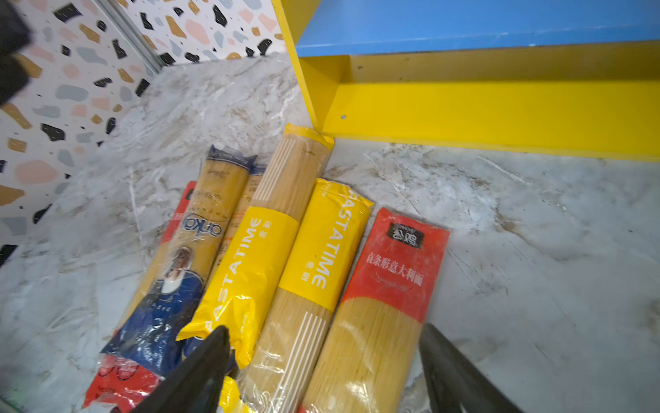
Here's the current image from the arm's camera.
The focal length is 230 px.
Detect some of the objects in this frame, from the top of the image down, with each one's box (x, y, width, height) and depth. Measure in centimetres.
1. yellow and blue shelf: [273, 0, 387, 160], 32.6 cm
2. yellow spaghetti package: [177, 125, 157, 244], 24.9 cm
3. yellow spaghetti package: [233, 179, 140, 234], 23.3 cm
4. red spaghetti package: [83, 181, 113, 232], 25.4 cm
5. red spaghetti package: [300, 208, 150, 205], 21.5 cm

